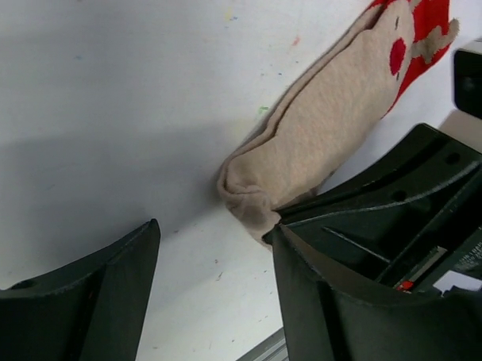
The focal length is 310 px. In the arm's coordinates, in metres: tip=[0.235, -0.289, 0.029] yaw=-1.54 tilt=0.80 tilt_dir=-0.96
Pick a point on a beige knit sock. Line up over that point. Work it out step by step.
Beige knit sock: pixel (327, 113)
Spot straight below the gripper: (190, 212)
Error right in the image ~ 0.096 m
Error up in the image ~ 0.040 m
Image right, in the arm's axes = (cos(yaw), sin(yaw)) = (cos(-1.54), sin(-1.54)) = (0.031, -1.000)
Image up, in the arm's axes = (-sin(yaw), cos(yaw)) = (1.000, 0.031)
Move = error right * image right + error up * image up = 0.096 * (0.031, -1.000) + 0.040 * (1.000, 0.031) = (0.043, -0.095) m
Target = tip + move = (0.235, -0.289) + (0.043, -0.095) = (0.278, -0.384) m
Distance to move = sqrt(0.043**2 + (-0.095)**2) = 0.104 m
Lined up before moving (within 0.02 m)? 0.104 >= 0.02, so no
